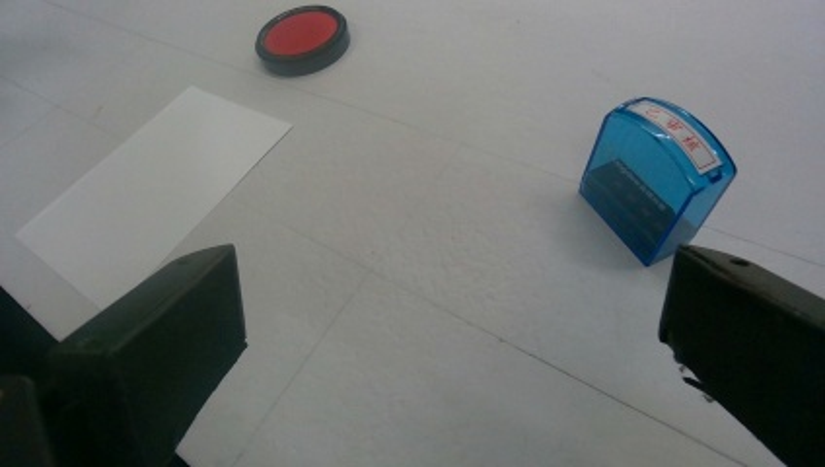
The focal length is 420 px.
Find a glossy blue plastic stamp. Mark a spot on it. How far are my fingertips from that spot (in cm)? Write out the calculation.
Where the fingertips would meet: at (445, 257), depth: about 11.2 cm
Glossy blue plastic stamp: at (660, 172), depth: about 15.4 cm
Ahead = object depth - fingertip depth = 15.4 - 11.2 = 4.2 cm
Right of the fingertips: about 8.2 cm
Down from the fingertips: about -2.9 cm
Total distance = sqrt(ahead^2 + right^2 + down^2) = sqrt(4.2^2 + 8.2^2 + (-2.9)^2) = 9.7 cm
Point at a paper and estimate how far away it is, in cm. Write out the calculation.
Location: (104, 236)
Opposite edges: (60, 273), (251, 111)
Apparent size = sqrt((251 - 60)^2 + (273 - 111)^2) = 250 px
Real size: about 14.7 cm
Distance from the camera = focal length * real size / apparent size = 420 * 14.7 / 250 = 24.7 cm
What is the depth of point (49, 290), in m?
0.230
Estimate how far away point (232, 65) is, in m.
0.320
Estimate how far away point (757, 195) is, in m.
0.196
